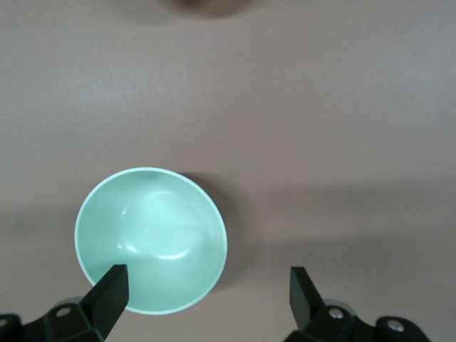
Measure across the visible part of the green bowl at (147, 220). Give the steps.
Real size ≈ 13.4 cm
Edges: (88, 194), (214, 284)
Size in the image = √((214 - 88)² + (284 - 194)²) = 155 px
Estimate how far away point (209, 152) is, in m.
0.281
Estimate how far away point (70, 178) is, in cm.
29.1
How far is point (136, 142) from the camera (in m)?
0.283
